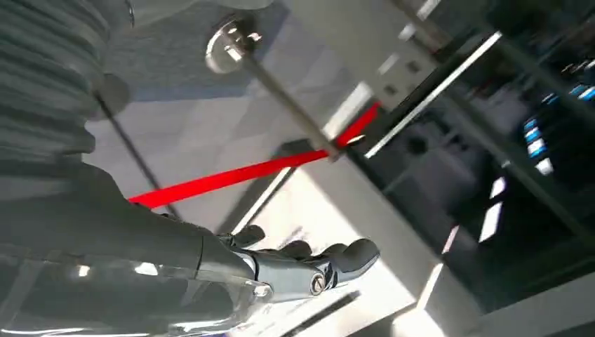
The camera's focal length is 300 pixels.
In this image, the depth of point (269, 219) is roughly 363 centimeters.
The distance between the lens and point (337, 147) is 146 centimeters.
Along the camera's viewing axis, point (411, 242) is 345 centimeters out.
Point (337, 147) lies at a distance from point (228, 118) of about 113 centimeters.
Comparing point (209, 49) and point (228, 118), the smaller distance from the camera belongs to point (209, 49).
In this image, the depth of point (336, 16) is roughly 113 centimeters.
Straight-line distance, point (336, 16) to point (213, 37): 76 centimeters.
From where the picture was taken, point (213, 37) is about 159 centimeters away.
